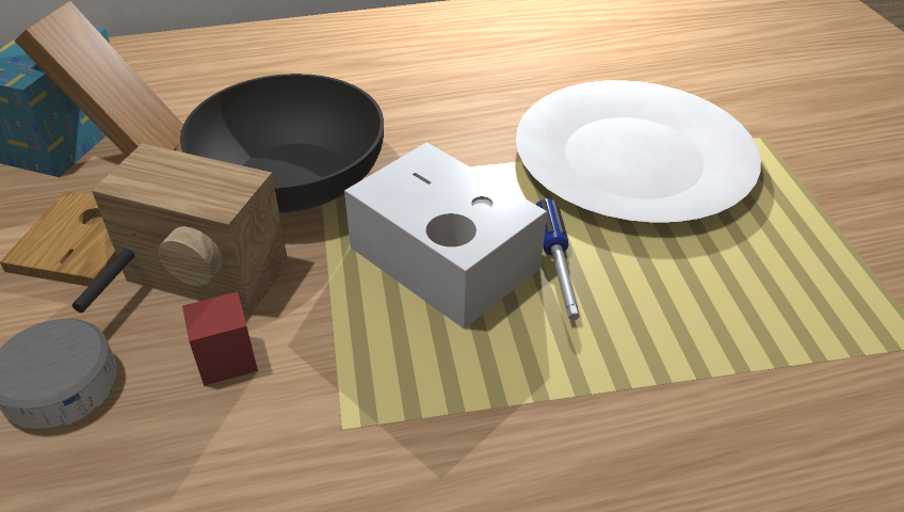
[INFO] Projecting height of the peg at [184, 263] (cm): 2 cm
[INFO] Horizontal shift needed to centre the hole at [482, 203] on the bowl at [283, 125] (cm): 22 cm
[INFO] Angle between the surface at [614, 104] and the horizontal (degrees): 17°
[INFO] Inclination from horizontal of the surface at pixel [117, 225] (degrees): 90°
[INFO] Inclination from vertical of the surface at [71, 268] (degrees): 88°
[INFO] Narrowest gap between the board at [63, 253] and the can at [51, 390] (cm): 6 cm
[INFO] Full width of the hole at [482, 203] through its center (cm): 2 cm
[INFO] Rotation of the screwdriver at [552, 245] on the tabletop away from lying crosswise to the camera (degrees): 85°
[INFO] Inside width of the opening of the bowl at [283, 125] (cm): 18 cm
